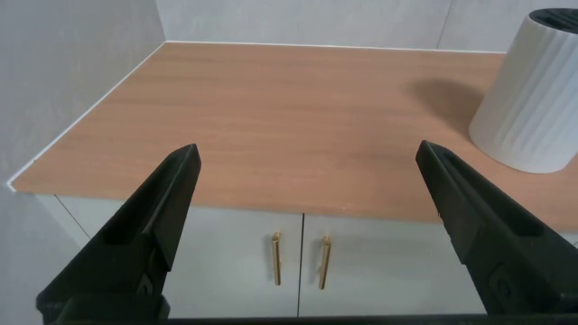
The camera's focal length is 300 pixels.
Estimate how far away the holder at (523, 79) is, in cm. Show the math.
Physical size ≈ 21.3 cm
Opposite edges: (523, 21), (523, 171)
Size in pixels = 171 - 21 = 150 px
Distance = focal length * physical size / size in pixels = 300 * 21.3 / 150 = 42.6 cm
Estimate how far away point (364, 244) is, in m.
0.45
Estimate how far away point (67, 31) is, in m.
0.51
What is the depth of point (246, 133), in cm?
49.8
